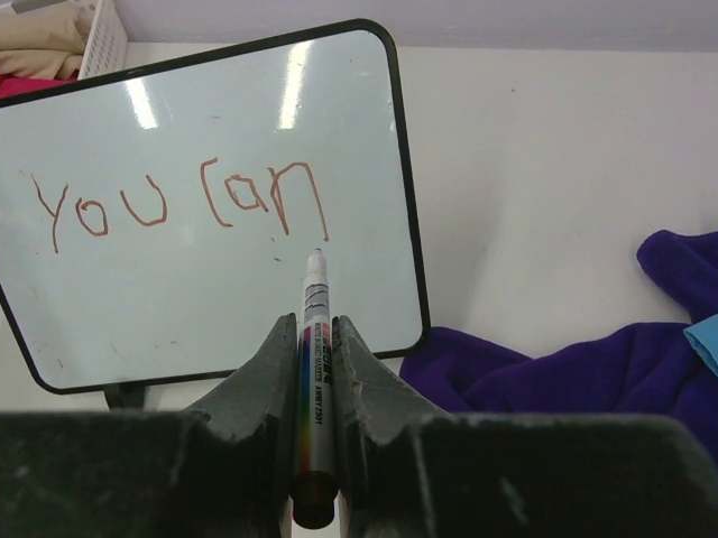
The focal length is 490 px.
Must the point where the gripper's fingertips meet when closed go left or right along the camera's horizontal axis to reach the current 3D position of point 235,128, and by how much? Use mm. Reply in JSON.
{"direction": "left", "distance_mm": 59}

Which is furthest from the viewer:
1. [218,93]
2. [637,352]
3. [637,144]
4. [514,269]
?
[637,144]

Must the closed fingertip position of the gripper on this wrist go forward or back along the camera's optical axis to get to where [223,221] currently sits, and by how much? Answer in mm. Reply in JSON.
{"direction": "forward", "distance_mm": 150}

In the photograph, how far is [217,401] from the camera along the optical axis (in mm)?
80

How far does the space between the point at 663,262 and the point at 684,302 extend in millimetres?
31

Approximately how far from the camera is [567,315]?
0.369 metres

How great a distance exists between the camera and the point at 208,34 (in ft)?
2.214

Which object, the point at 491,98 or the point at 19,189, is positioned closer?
the point at 19,189

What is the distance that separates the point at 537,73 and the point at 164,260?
0.447m

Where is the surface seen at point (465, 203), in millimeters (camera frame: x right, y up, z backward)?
(94, 59, -444)

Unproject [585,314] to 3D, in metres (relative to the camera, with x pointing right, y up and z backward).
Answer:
(0.165, -0.033, -0.368)

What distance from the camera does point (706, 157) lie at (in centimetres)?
44.4

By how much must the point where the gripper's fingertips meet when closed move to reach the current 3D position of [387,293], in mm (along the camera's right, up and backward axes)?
(31, 2, -165)

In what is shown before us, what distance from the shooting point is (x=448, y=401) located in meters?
0.312

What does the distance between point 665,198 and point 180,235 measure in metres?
0.390

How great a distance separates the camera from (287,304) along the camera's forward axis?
318 millimetres

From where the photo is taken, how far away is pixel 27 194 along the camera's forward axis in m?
0.294

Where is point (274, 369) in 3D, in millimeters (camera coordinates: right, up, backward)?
(-17, -20, -97)

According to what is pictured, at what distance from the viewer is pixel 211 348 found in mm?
332

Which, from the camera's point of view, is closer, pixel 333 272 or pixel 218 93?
pixel 218 93

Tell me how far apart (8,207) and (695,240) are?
477 mm

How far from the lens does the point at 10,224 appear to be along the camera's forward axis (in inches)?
11.86

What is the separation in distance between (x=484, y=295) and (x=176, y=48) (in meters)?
0.574

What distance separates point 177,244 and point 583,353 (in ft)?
0.896

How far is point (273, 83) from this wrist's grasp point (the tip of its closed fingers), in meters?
0.176

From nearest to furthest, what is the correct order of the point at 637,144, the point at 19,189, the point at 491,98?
the point at 19,189 < the point at 637,144 < the point at 491,98
